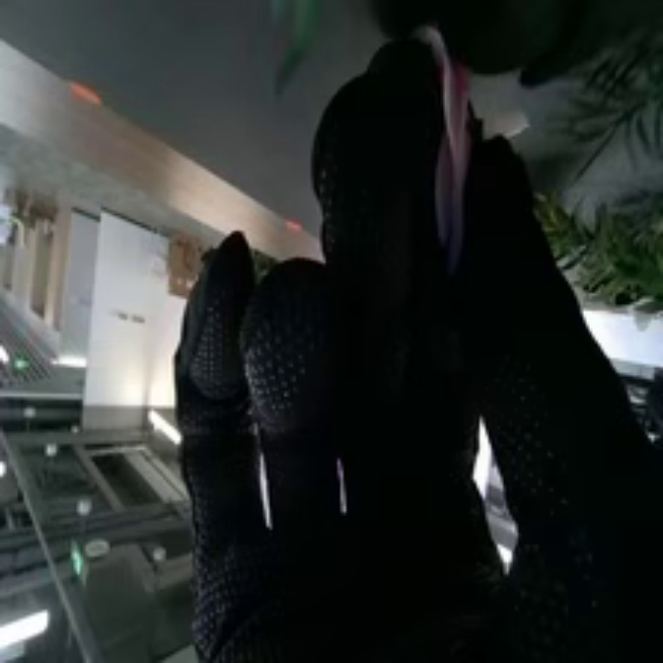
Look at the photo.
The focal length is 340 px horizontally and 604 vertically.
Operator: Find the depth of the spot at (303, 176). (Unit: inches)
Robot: 7.7
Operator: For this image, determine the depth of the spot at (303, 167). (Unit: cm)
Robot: 18.6
